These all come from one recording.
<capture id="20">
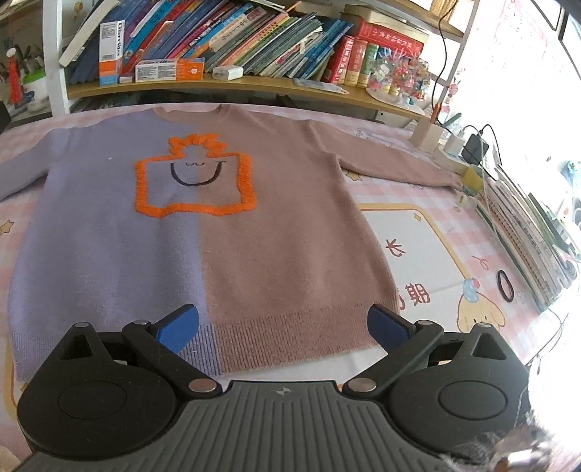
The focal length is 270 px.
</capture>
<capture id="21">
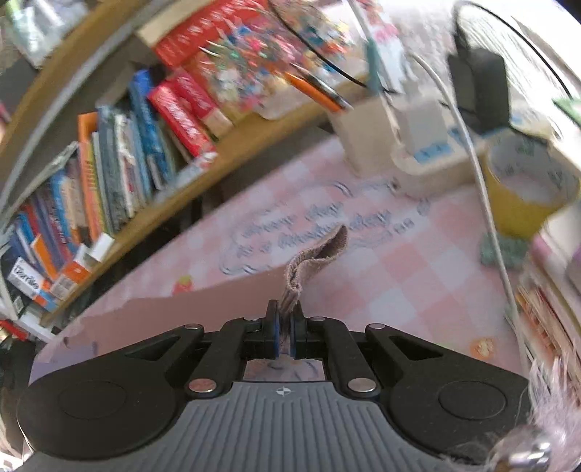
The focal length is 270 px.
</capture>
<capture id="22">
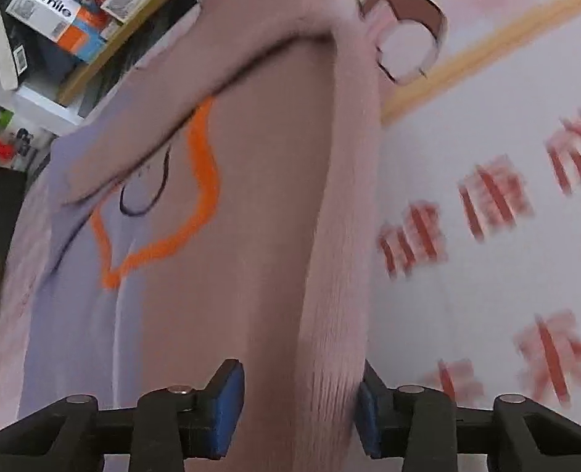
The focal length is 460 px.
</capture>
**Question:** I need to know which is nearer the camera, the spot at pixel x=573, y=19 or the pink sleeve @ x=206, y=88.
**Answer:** The spot at pixel x=573, y=19.

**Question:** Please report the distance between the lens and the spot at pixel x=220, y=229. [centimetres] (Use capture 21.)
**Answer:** Around 32.5 cm.

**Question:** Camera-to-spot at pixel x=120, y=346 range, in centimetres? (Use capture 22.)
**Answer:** Around 26.2 cm.

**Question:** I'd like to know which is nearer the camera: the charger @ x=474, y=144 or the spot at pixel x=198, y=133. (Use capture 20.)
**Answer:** The spot at pixel x=198, y=133.

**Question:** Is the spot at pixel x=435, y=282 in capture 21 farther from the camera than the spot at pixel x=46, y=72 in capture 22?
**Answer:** No.

